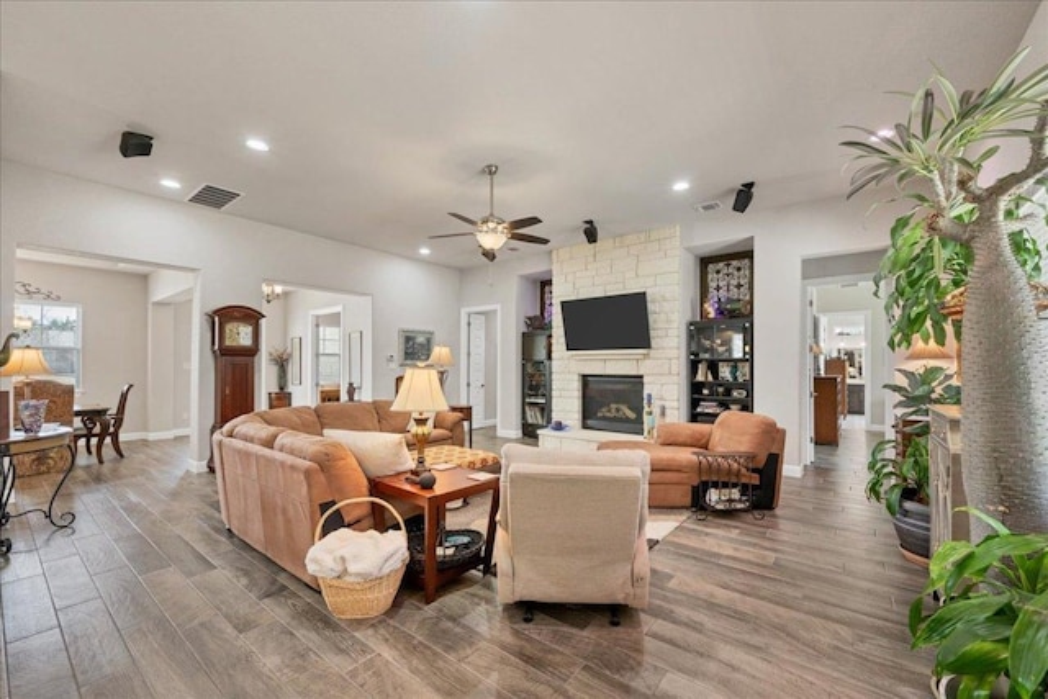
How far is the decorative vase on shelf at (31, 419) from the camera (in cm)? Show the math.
Edge pixels: (32, 399), (32, 434)
Physical span ≈ 27.5 cm
Apparent span = 434 - 399 = 35 px
Focal length ≈ 450 px
Distance = focal length * physical span / apparent span = 450 * 27.5 / 35 = 353.6 cm
